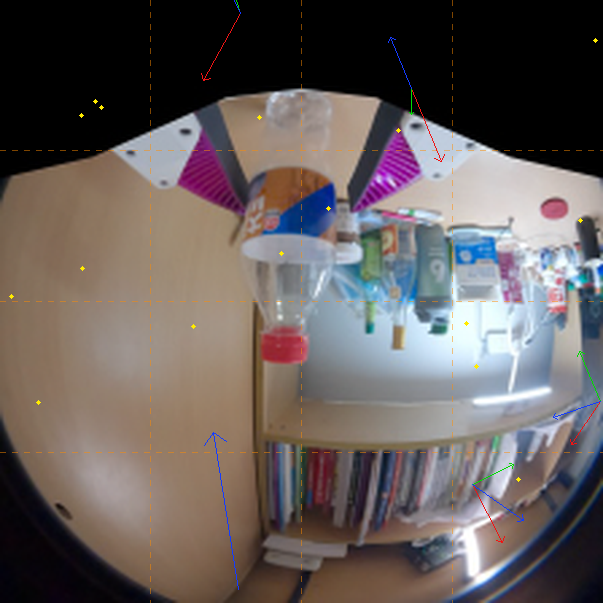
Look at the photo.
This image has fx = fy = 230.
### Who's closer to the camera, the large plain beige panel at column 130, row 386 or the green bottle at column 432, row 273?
large plain beige panel

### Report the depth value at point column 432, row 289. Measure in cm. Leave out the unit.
44.9

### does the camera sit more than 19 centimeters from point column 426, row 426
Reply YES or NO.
YES

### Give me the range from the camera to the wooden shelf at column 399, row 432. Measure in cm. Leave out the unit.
41.4

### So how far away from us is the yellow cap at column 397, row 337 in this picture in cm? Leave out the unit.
45.8

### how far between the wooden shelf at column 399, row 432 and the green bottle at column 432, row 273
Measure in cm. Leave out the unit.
35.0

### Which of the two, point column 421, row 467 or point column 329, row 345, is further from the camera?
point column 329, row 345

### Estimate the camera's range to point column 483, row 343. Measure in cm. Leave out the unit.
63.6

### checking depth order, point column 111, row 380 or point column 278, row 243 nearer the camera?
point column 278, row 243

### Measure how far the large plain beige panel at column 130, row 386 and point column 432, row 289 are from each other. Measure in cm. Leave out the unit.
53.9

